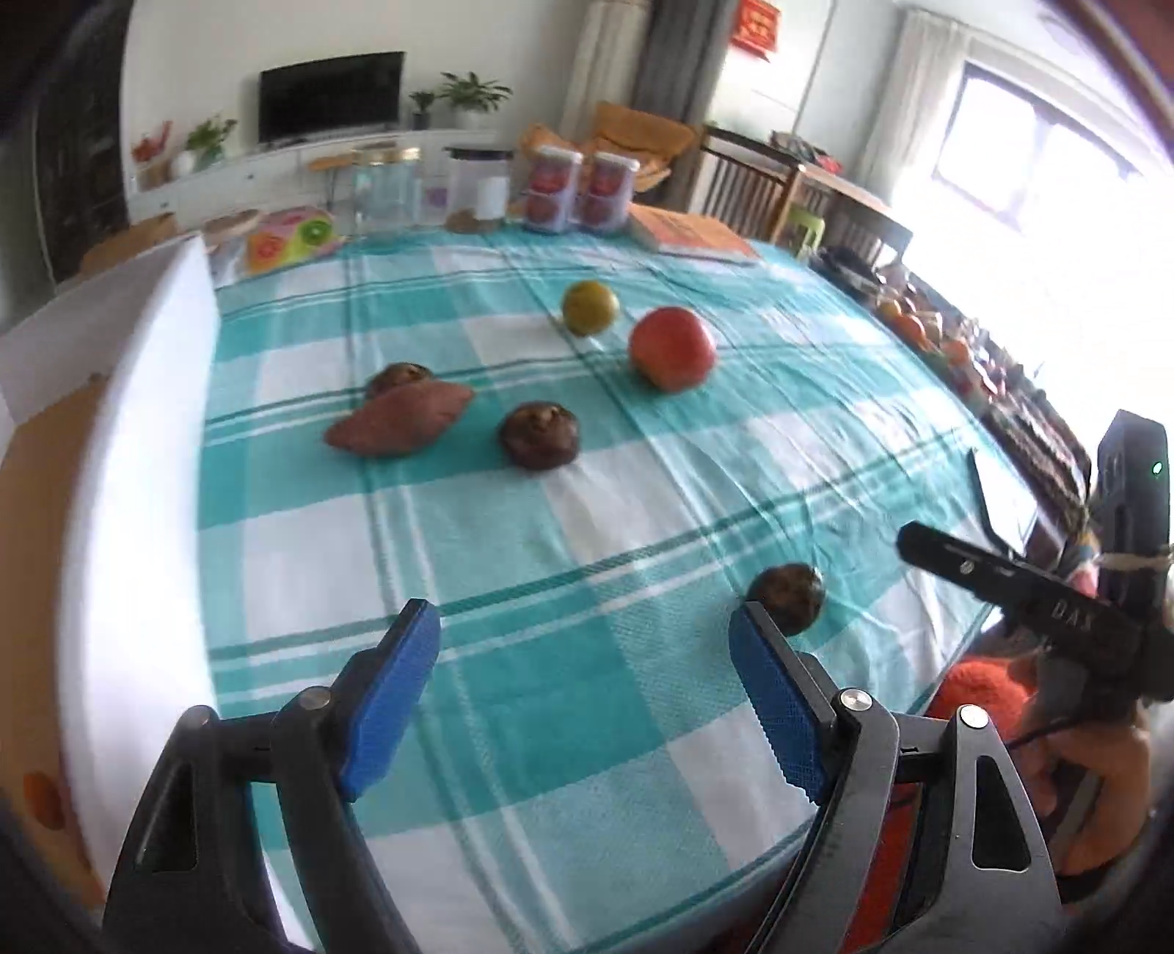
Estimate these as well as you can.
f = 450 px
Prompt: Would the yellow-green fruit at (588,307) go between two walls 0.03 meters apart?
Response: no

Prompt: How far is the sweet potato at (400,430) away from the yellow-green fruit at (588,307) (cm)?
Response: roughly 19.3 centimeters

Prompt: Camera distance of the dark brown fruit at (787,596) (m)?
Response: roughly 0.213 meters

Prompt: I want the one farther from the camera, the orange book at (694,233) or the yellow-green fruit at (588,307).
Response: the orange book

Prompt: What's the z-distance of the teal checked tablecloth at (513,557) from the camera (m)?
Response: roughly 0.225 meters

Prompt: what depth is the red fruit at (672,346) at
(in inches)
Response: roughly 11.7 inches

